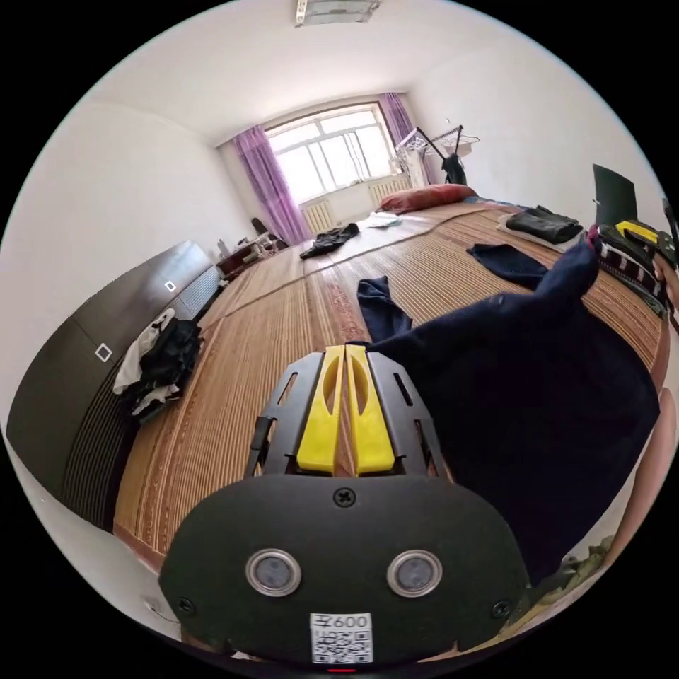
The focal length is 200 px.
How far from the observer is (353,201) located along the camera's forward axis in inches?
170.84

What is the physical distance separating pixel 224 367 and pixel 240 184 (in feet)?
18.054

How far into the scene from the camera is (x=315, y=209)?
4373 millimetres

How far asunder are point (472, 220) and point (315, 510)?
1.523 metres

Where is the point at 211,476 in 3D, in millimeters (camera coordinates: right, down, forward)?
(-370, 366, 416)

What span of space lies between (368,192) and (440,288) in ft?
16.911

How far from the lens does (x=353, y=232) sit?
64.06 inches

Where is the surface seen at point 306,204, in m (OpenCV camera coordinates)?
(-0.913, -3.555, 4.275)

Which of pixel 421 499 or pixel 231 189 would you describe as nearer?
pixel 421 499

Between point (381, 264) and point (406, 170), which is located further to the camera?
point (406, 170)

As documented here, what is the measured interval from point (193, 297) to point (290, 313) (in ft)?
5.363

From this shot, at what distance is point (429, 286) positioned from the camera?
690 mm

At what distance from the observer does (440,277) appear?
2.324ft

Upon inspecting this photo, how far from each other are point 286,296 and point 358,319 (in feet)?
1.832

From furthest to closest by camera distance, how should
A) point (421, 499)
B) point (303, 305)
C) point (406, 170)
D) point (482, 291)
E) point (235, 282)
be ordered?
point (406, 170) → point (235, 282) → point (303, 305) → point (482, 291) → point (421, 499)

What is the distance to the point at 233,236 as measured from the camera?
3.241 m

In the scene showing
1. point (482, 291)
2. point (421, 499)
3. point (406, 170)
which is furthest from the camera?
point (406, 170)

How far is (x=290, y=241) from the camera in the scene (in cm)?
456.9

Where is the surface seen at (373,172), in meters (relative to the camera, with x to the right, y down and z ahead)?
(0.795, -4.426, 3.961)

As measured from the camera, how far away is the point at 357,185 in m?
4.108

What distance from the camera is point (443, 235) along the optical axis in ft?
3.185

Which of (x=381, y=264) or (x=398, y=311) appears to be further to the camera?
(x=381, y=264)

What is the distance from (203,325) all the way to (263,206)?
4.364m
